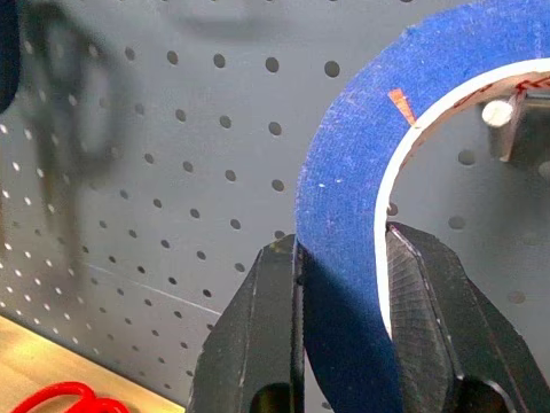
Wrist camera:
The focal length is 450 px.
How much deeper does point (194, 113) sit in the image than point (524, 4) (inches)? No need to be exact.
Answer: about 4 inches
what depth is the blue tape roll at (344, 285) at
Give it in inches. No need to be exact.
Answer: about 4 inches
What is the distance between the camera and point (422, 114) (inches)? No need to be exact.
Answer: about 4 inches
